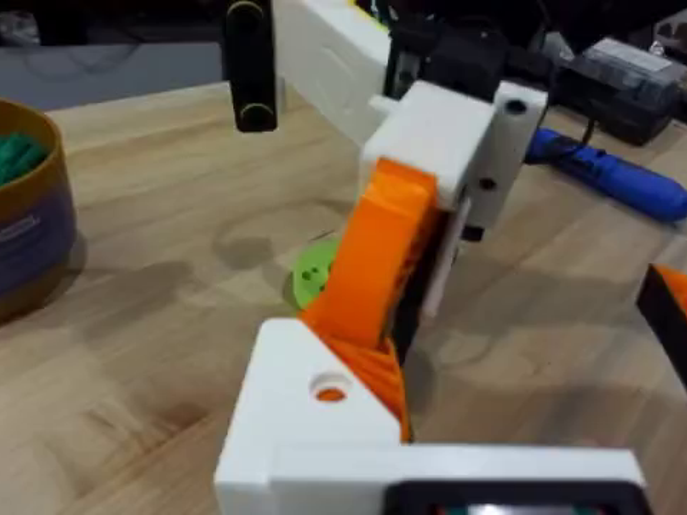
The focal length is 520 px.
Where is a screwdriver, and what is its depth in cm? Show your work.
Location: (646, 190)
Edges: (612, 197), (627, 161)
Span in pixels = √((627 - 612)² + (197 - 161)²) = 39 px
True span ≈ 4.4 cm
Distance from the camera = focal length · true span / span in pixels = 520 · 4.4 / 39 = 58.7 cm
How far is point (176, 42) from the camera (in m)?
1.539
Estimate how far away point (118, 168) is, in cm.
48.3
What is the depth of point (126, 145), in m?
0.517
